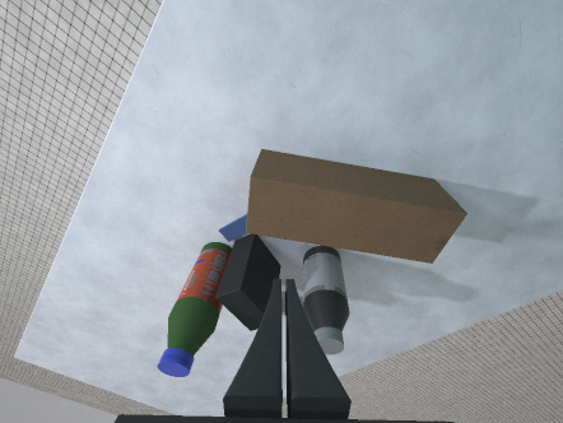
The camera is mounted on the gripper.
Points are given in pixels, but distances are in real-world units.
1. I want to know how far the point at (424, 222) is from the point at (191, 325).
24.1 centimetres
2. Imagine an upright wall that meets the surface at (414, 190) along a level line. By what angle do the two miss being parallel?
0 degrees
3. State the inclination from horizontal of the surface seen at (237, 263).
90 degrees
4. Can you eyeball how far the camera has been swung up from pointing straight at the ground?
32 degrees
